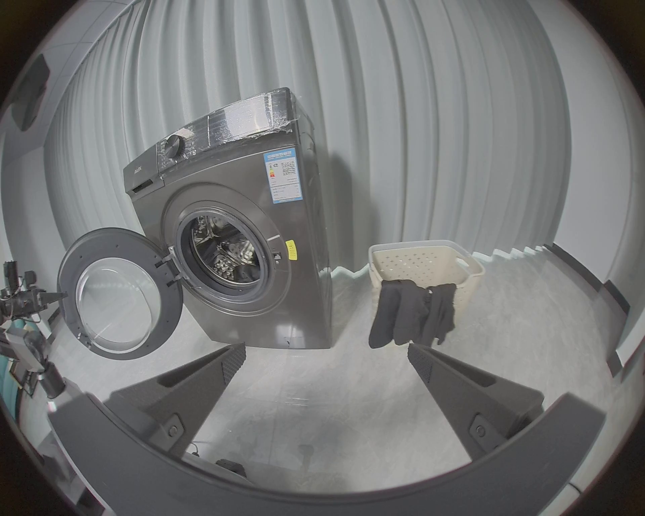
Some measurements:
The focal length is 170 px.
What's the camera depth reading for the spot at pixel [317, 145]?
(A) 76.3 centimeters
(B) 176.7 centimeters
(C) 269.1 centimeters
(D) 116.1 centimeters
Answer:
A
Quick one: depth of the basket located at [426, 265]?
(A) 32.6 centimeters
(B) 6.9 centimeters
(C) 70.8 centimeters
(D) 15.0 centimeters
Answer:
C
Given 100 centimeters, is the spot at pixel [223, 232] nearer the camera than that?
(A) No
(B) Yes
Answer:
B
What distance is the spot at pixel [324, 304] from the camera at?
(A) 54.0 centimeters
(B) 24.7 centimeters
Answer:
A
Who's farther from the camera here, the spot at pixel [342, 157] or the spot at pixel [247, 300]?
(A) the spot at pixel [342, 157]
(B) the spot at pixel [247, 300]
Answer:
A
what depth is the spot at pixel [215, 173] at
(A) 34.1 centimeters
(B) 15.9 centimeters
Answer:
A
Between the spot at pixel [372, 389] and the basket located at [426, 265], how far is it?
(A) 30.8 centimeters
(B) 99.2 centimeters
(C) 55.3 centimeters
(D) 178.0 centimeters
Answer:
C
